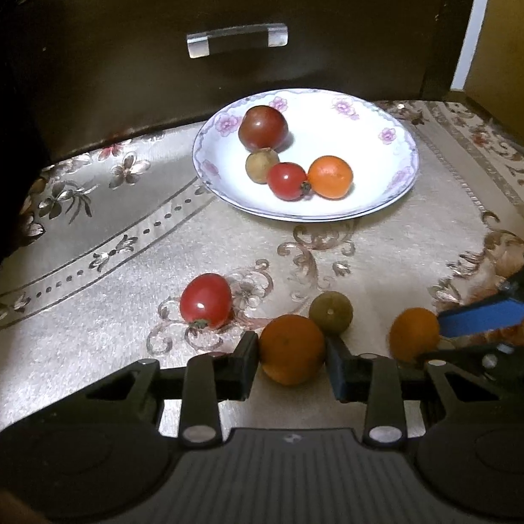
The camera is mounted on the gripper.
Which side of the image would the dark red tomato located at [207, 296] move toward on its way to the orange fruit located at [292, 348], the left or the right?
Right
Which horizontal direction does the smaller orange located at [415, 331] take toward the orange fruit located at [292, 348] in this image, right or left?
Left
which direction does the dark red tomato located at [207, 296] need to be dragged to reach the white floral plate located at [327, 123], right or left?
Right
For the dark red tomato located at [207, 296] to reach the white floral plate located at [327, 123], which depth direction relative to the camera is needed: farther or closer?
Farther
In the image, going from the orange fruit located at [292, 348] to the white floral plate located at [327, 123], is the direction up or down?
Up
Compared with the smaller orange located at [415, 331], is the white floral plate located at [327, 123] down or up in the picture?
Up
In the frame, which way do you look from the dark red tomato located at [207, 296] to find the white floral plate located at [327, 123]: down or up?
Up
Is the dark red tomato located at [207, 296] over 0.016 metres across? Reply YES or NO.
YES
